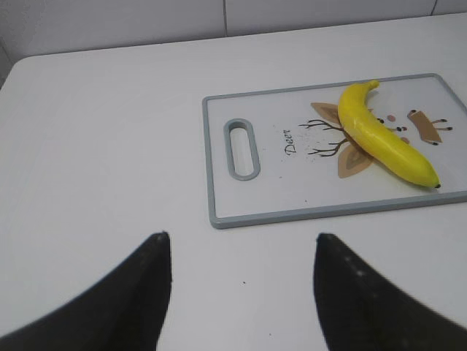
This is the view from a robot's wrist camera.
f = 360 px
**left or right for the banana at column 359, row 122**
Confirmed: right.

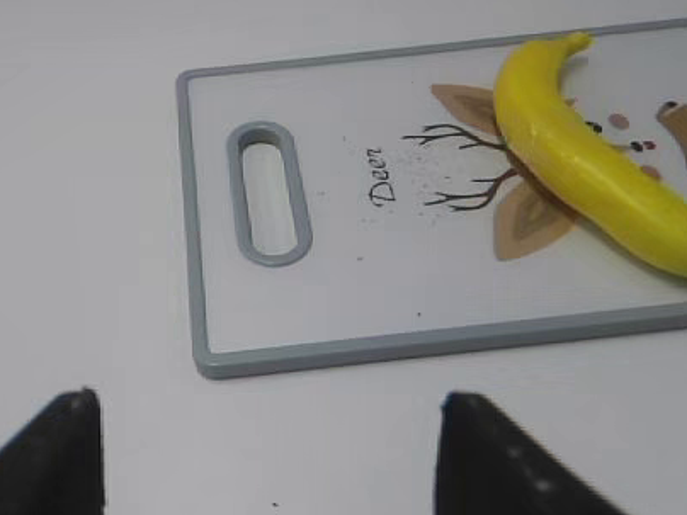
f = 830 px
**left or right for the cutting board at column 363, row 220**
Confirmed: right.

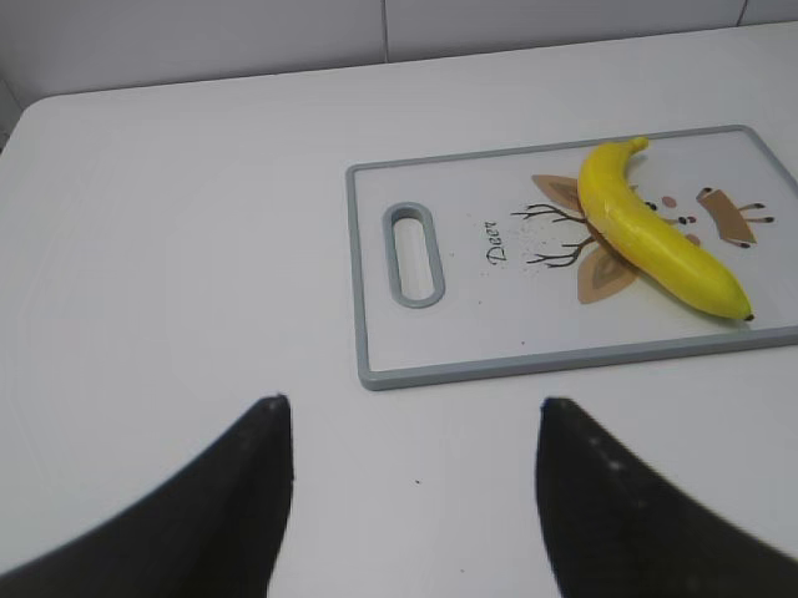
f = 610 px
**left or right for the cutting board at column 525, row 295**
Confirmed: right.

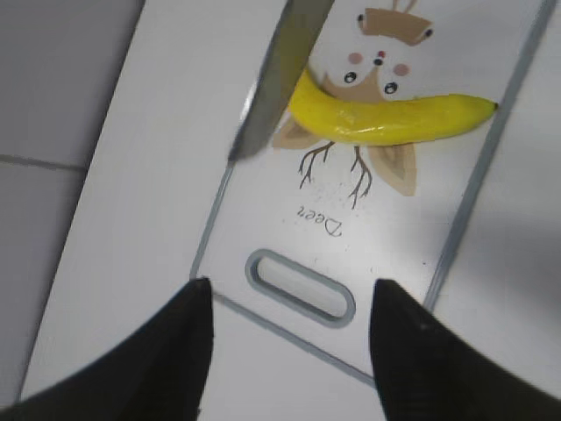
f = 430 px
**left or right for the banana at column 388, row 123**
Confirmed: right.

